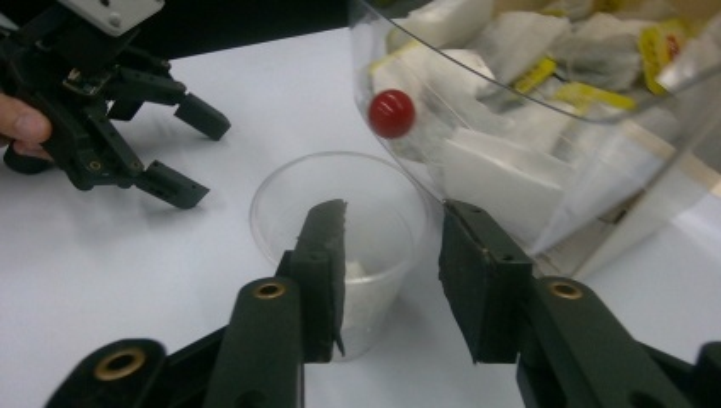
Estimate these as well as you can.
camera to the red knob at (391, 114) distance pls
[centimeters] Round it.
13
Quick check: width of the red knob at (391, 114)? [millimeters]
16
